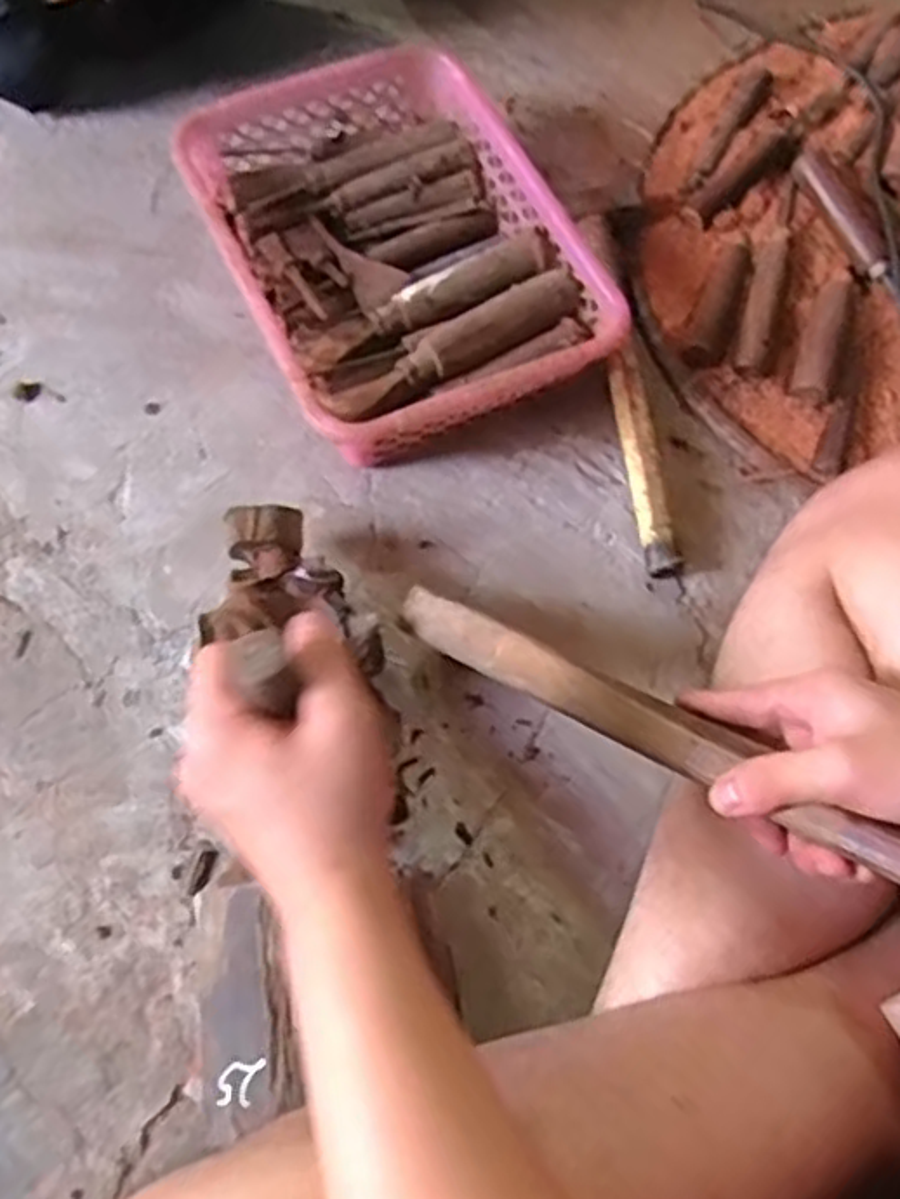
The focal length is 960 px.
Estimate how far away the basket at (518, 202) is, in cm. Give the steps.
Edge pixels: (313, 68), (484, 415)
Real span ≈ 27.9 cm
Span in pixels = sqrt((484 - 313)^2 + (415 - 68)^2) = 387 px
Depth = focal length * real span / span in pixels = 960 * 27.9 / 387 = 69.2 cm
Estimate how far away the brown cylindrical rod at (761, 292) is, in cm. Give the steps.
Edge pixels: (780, 227), (747, 372)
Real span ≈ 11.0 cm
Span in pixels = sqrt((780 - 747)^2 + (372 - 227)^2) = 149 px
Depth = focal length * real span / span in pixels = 960 * 11.0 / 149 = 70.9 cm
